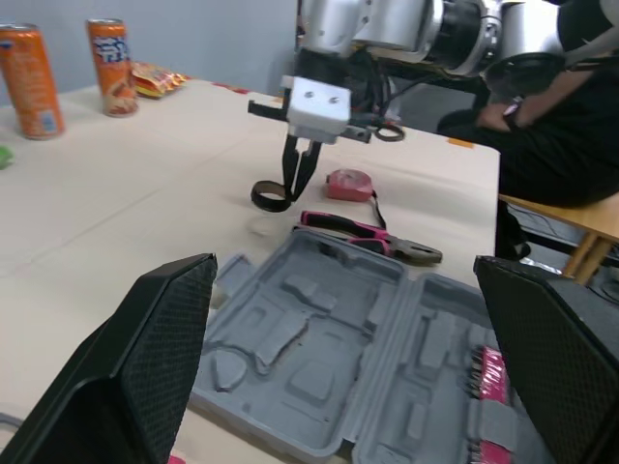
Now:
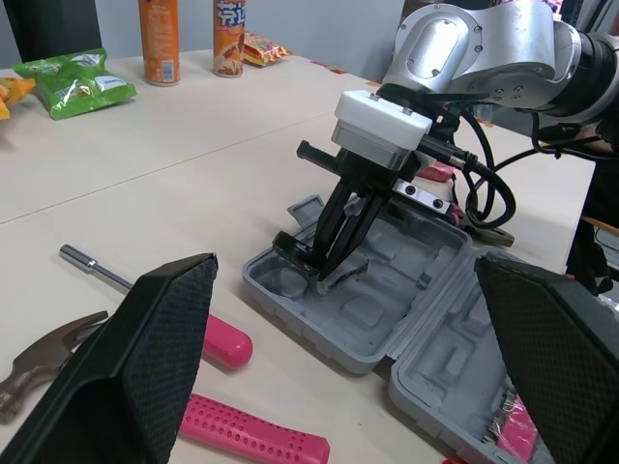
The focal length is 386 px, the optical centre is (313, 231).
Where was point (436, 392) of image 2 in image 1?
[402, 462]
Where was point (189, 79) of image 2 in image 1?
[77, 126]
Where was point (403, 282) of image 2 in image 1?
[348, 335]
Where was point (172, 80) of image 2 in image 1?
[56, 131]
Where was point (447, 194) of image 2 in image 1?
[372, 215]
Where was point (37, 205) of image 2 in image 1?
out of view
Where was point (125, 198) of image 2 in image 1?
[12, 299]
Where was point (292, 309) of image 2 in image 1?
[232, 408]
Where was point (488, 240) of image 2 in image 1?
[419, 260]
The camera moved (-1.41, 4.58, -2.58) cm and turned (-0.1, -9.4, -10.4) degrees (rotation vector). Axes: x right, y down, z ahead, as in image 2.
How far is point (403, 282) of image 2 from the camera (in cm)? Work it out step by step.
Same point in image 1: (348, 335)
Lens distortion: small
With the camera's turn undone = (348, 335) rotated by (0.1, 9.4, 10.4) degrees = (393, 347)
Shift in y = 347 - 282 = 65 px
Pixels from centre = 347 - 231 = 116 px
Depth = (focal length · move down - pixels from centre · move ahead) / shift = (386 · 4.58 - 116 · (-2.58)) / 65 = (1767.88 - (-299.28)) / 65 = 2067.16 / 65 = 31.8 cm
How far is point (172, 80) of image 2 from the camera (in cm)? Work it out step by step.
Same point in image 1: (56, 131)
Lens distortion: small
With the camera's turn undone = (56, 131) rotated by (0.1, 9.4, 10.4) degrees = (158, 103)
Shift in y = 103 - 80 = 23 px
Pixels from centre = 103 - 231 = -128 px
Depth = (focal length · move down - pixels from centre · move ahead) / shift = (386 · 4.58 - (-128) · (-2.58)) / 23 = (1767.88 - 330.24) / 23 = 1437.64 / 23 = 62.5 cm
